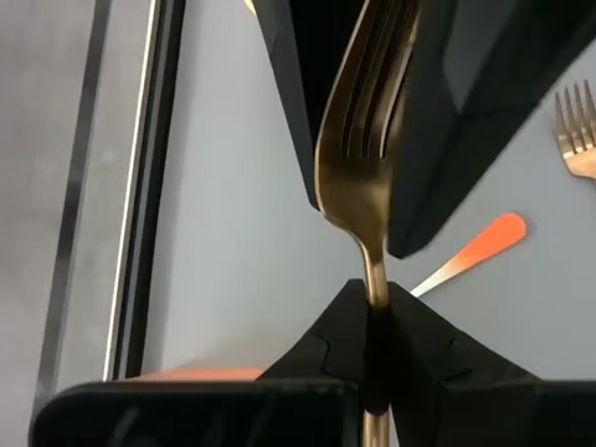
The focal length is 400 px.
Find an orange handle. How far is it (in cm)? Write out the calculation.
Pixel: (502, 235)
Edges: (423, 280), (523, 220)
Size in the image = √((523 - 423)² + (280 - 220)²) = 117 px
Real size ≈ 7.7 cm
Depth = focal length · real size / size in the image = 400 · 7.7 / 117 = 26.3 cm
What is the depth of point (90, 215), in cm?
143.9
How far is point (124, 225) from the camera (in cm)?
34.5
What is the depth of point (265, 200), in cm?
32.2
